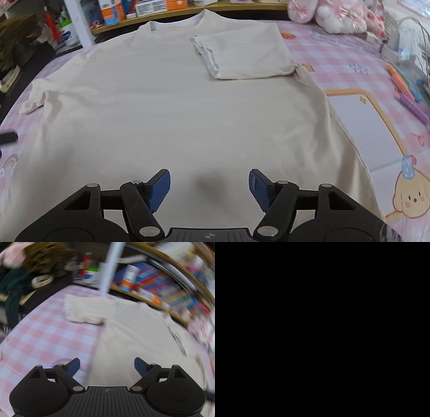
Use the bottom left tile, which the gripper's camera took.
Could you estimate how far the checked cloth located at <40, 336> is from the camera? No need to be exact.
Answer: 0.20 meters.
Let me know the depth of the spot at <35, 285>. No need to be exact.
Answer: 0.30 meters.
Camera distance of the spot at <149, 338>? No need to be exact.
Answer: 0.32 meters.
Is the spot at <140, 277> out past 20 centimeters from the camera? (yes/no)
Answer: Yes.
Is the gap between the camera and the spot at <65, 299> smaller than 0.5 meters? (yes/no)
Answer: Yes.
